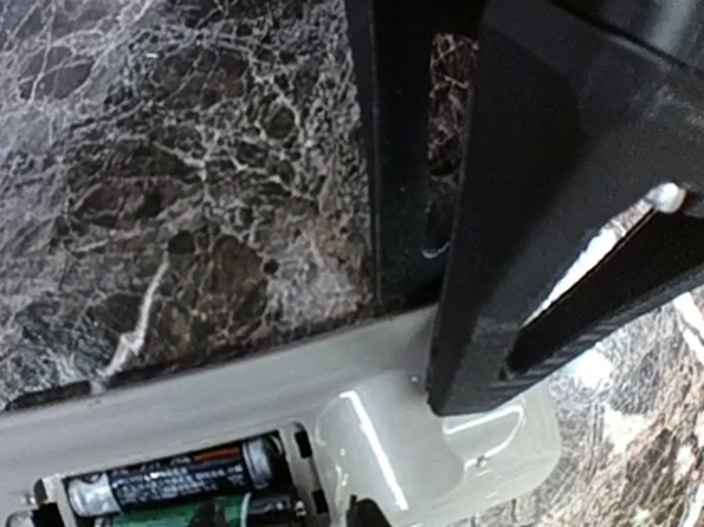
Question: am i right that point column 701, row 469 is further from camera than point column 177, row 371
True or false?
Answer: True

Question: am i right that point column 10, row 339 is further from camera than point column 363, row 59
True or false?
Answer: True

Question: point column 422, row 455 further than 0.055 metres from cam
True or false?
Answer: True

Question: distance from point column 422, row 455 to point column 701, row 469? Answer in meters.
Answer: roughly 0.102 metres

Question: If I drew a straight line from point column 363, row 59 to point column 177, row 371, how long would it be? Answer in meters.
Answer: 0.079 metres or so.

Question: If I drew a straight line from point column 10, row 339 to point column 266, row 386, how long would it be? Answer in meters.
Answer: Best guess: 0.064 metres.

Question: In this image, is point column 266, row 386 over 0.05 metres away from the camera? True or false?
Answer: True

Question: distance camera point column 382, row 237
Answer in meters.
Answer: 0.115 metres or so.

